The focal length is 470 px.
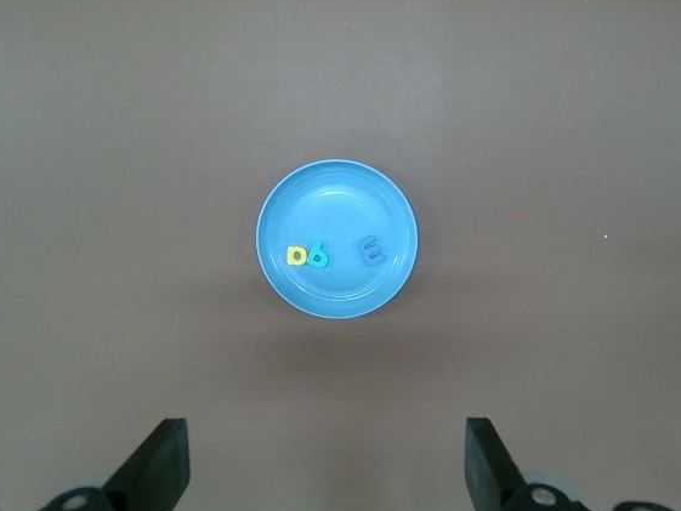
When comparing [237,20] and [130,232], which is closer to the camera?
[237,20]

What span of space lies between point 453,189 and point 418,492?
1.394 feet

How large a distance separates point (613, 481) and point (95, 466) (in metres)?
0.730

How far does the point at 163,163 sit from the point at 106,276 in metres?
0.167

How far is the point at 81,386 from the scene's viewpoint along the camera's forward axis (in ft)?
2.129

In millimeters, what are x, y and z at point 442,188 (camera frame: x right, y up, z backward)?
(128, 84, -586)

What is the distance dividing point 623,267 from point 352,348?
1.212ft

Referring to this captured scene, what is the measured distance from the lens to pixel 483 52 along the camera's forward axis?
555mm

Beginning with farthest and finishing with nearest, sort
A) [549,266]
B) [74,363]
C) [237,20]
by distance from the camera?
[74,363], [549,266], [237,20]

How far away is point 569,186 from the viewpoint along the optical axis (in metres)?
0.580

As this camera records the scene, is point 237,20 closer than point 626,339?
Yes

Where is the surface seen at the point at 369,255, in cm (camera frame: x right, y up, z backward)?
(3.8, 0.0, -59.6)

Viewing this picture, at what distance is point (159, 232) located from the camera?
60.8cm

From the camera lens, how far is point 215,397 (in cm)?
64.5

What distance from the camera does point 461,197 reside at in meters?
0.587

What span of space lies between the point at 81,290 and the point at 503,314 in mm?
553

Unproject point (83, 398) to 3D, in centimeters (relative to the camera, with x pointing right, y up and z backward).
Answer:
(-35.0, -19.5, -65.2)

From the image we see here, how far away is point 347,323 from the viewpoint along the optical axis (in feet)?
2.036

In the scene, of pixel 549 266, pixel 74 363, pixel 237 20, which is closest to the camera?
pixel 237 20

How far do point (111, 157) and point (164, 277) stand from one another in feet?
0.536

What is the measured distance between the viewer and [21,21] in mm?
568

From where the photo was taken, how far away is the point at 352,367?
2.070 feet
